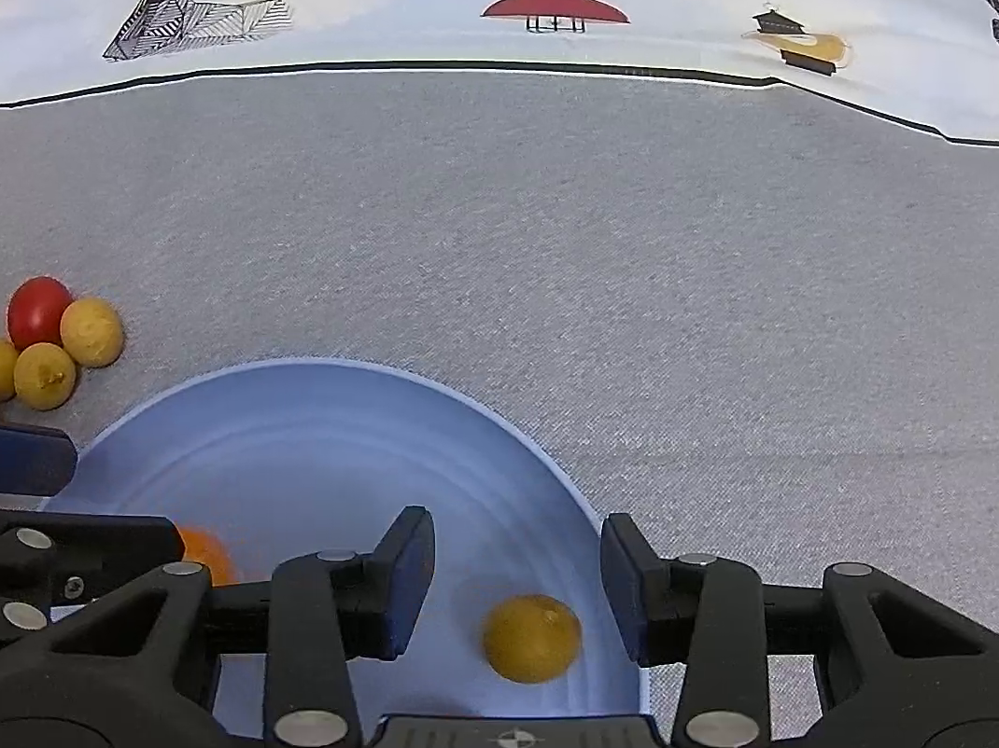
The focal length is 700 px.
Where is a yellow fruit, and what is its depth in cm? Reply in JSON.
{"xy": [533, 635], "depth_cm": 18.1}
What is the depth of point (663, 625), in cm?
9.3
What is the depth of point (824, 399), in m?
0.247
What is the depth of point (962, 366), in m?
0.255
